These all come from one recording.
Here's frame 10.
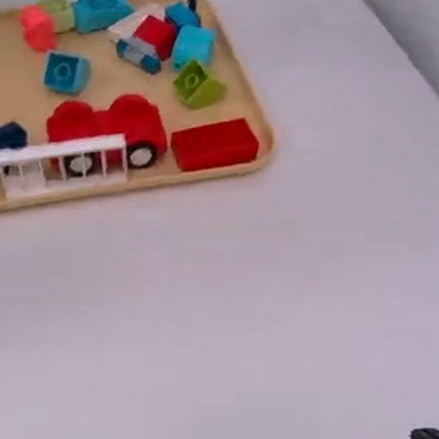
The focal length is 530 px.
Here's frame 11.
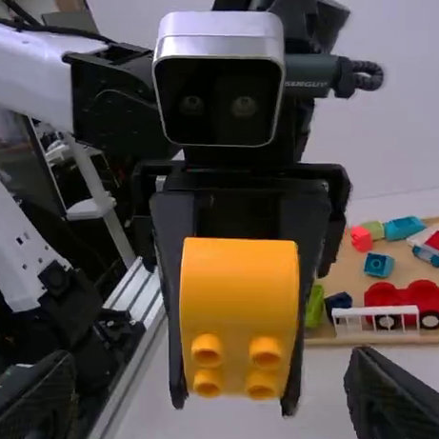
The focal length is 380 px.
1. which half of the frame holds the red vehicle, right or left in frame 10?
Left.
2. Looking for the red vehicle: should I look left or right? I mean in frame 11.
Right.
